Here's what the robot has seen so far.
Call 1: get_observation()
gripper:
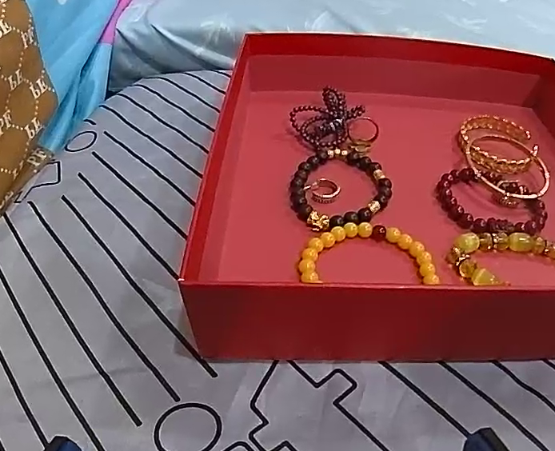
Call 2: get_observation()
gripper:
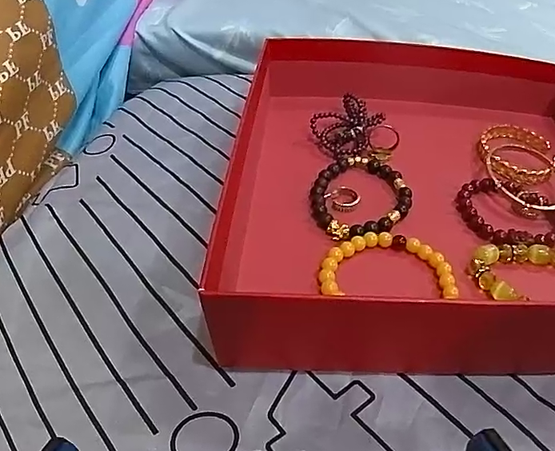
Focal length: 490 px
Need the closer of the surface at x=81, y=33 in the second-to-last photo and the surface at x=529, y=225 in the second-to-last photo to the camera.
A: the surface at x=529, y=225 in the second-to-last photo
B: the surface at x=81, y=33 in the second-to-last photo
A

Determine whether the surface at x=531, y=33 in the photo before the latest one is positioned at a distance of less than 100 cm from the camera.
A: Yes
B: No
A

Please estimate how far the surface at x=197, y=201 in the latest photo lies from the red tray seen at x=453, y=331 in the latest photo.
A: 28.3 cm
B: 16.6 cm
B

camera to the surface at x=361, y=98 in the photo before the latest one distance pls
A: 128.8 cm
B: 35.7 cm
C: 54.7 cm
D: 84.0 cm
B

